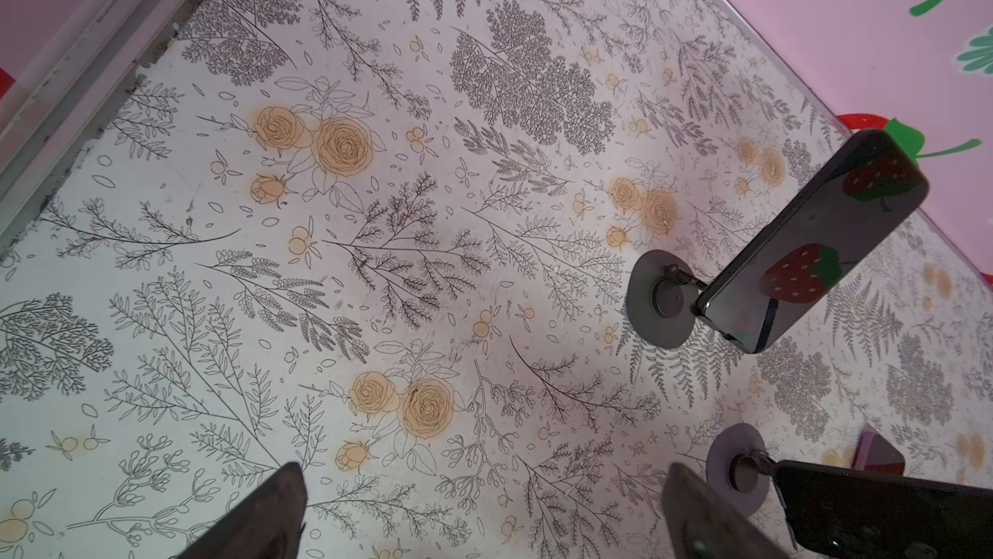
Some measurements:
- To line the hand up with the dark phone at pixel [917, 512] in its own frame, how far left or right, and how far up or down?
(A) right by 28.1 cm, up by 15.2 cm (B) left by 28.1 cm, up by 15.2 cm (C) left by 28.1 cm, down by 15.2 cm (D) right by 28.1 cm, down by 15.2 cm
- D
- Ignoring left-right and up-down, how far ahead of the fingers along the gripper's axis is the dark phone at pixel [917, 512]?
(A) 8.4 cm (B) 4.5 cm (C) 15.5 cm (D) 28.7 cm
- A
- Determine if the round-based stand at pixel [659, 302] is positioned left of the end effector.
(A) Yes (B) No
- B
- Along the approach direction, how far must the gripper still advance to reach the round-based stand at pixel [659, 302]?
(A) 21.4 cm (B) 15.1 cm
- A
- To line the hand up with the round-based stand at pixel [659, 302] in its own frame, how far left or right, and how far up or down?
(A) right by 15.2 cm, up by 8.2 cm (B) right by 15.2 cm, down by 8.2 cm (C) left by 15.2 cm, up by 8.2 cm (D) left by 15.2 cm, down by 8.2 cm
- B
